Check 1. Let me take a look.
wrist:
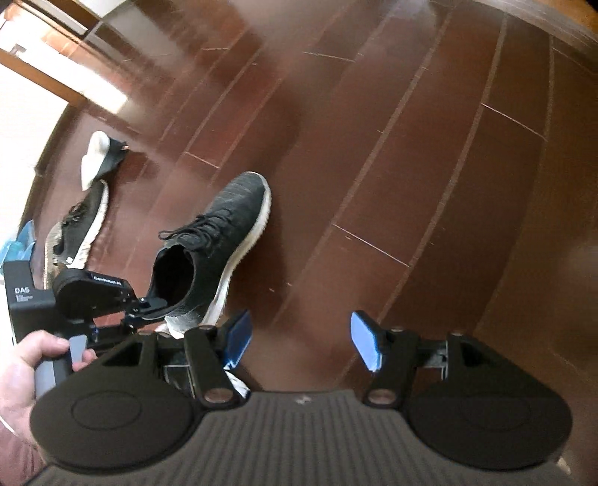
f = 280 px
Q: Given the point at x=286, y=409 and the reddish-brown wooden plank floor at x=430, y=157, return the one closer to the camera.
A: The point at x=286, y=409, by the look of it.
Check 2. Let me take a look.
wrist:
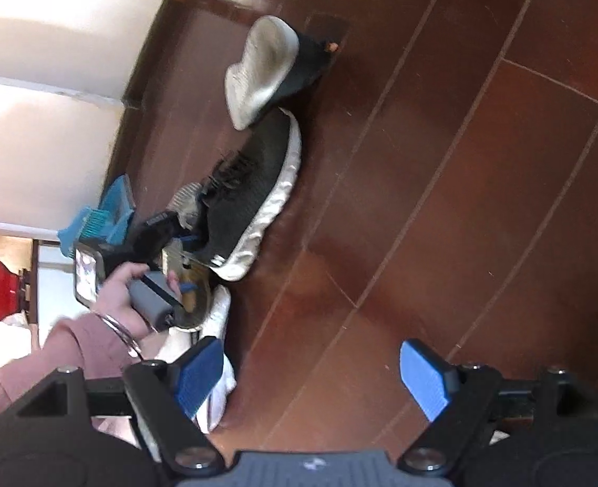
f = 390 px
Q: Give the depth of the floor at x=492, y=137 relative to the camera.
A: 0.313 m, roughly.
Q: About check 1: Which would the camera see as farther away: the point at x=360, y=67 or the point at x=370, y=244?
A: The point at x=360, y=67.
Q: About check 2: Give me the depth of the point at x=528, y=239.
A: It's 0.282 m away.
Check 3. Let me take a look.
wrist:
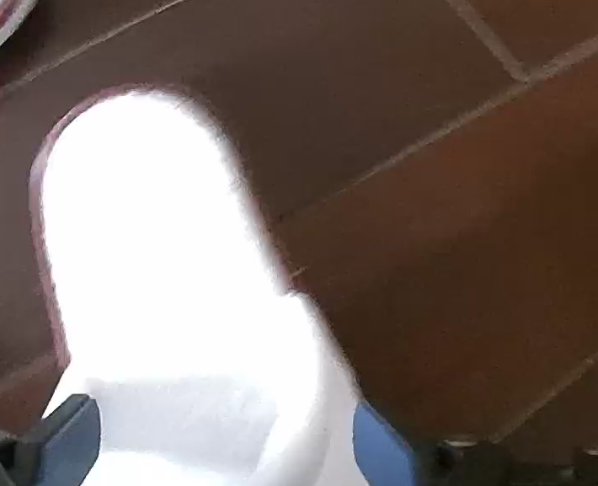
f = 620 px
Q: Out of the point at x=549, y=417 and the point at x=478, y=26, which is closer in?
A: It looks like the point at x=549, y=417 is nearer.
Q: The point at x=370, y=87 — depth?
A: The depth is 0.288 m.
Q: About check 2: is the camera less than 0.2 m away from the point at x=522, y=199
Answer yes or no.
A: No
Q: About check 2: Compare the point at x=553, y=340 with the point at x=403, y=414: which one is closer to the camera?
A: The point at x=553, y=340, by the look of it.
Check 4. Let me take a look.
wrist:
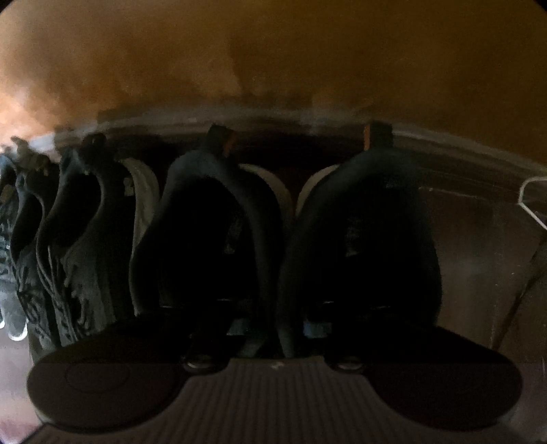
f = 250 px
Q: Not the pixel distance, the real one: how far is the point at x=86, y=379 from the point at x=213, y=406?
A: 0.033 m or so.
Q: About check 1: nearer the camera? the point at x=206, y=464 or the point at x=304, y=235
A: Closer: the point at x=206, y=464
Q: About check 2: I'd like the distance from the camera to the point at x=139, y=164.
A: Estimated at 1.191 m.
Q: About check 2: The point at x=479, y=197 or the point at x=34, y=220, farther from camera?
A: I think the point at x=34, y=220.
